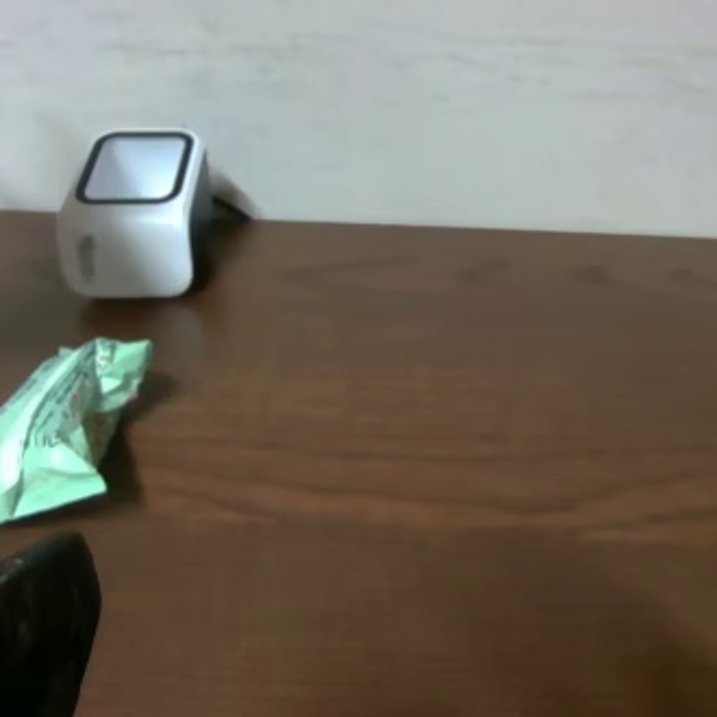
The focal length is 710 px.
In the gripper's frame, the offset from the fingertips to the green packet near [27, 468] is 18 cm to the left, 10 cm down and 17 cm forward.
